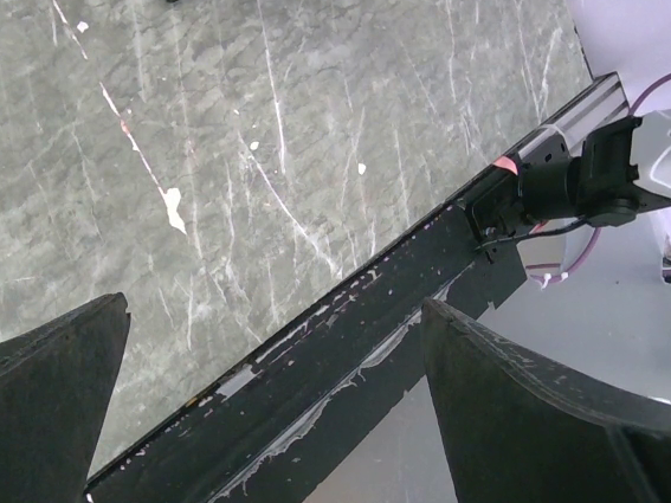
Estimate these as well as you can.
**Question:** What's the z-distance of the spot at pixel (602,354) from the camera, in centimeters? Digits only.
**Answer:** 67.5

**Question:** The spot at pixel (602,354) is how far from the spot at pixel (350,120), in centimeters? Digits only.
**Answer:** 46.4

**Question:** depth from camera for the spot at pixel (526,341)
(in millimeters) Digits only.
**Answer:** 581

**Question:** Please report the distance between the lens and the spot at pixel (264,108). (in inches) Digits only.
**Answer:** 15.8

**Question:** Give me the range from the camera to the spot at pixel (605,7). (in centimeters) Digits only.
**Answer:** 70.5

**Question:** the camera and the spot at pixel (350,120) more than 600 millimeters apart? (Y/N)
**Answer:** N

